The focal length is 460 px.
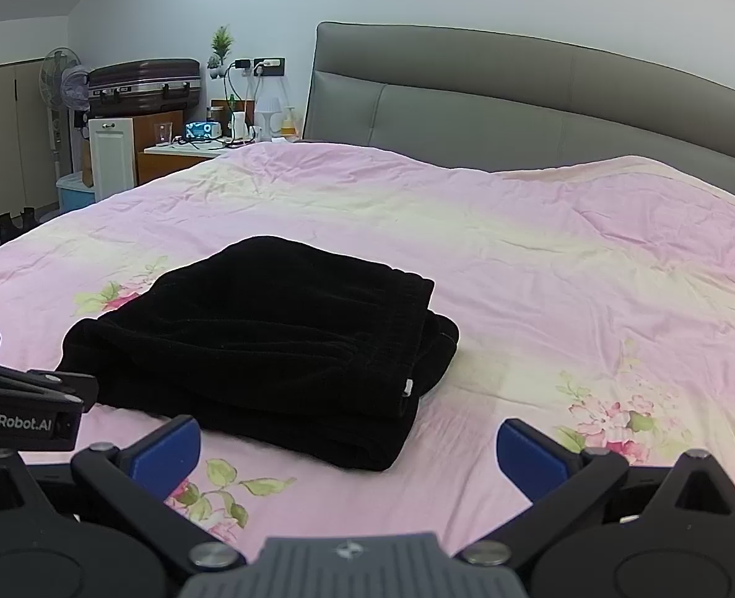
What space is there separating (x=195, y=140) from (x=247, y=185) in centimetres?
104.2

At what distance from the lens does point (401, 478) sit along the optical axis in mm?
372

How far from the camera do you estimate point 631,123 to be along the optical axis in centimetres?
118.0

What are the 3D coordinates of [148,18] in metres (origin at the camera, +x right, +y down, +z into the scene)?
(-1.208, -1.561, 2.035)

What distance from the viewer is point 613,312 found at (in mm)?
646

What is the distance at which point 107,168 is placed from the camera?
1.968m

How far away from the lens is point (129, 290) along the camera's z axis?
619 mm

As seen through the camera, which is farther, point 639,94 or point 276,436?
point 639,94

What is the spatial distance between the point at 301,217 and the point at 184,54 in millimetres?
1766

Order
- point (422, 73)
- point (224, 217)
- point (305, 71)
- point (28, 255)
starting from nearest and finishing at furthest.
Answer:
point (28, 255) < point (224, 217) < point (422, 73) < point (305, 71)

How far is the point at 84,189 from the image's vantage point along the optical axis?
217.7 cm

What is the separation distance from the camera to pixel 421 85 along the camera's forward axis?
4.810 feet

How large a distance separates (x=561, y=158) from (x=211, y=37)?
1729mm

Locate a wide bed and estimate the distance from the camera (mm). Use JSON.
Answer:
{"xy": [604, 278], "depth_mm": 743}

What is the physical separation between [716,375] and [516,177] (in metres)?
0.855

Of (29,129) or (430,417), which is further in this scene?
(29,129)

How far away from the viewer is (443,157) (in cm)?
143.4

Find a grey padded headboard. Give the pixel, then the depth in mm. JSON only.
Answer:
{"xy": [561, 110], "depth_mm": 1275}

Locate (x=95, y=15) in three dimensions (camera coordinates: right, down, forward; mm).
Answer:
(-1732, -1813, 2183)
